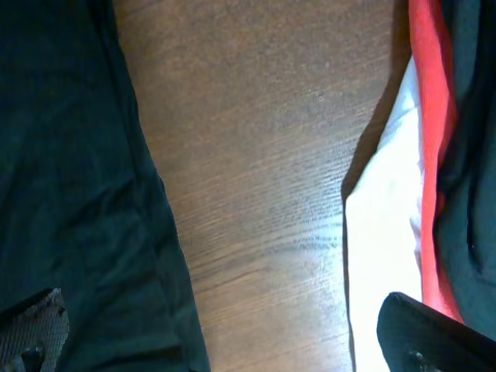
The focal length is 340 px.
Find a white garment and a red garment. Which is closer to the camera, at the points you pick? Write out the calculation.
White garment: at (382, 207), depth ≈ 21.4 cm
Red garment: at (430, 37), depth ≈ 17.3 cm
Comparison: 17.3 < 21.4
Closer: red garment
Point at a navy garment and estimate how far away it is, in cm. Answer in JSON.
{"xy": [33, 212], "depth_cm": 20.9}
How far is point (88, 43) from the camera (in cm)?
18.1
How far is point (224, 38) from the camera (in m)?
0.184
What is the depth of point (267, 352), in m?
0.251
